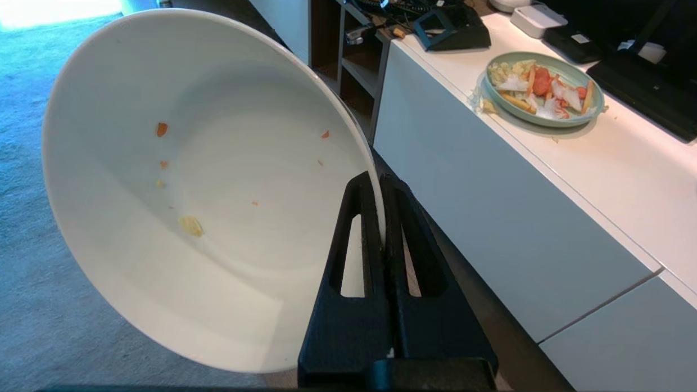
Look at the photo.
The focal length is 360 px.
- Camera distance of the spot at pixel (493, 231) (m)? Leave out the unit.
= 0.662
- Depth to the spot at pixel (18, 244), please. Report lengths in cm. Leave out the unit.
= 83.0
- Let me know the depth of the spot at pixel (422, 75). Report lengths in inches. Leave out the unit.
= 26.5
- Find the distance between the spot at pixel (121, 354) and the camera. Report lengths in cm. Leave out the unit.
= 70.2
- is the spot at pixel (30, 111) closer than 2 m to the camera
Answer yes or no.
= Yes
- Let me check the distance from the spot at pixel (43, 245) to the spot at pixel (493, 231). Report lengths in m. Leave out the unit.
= 0.990
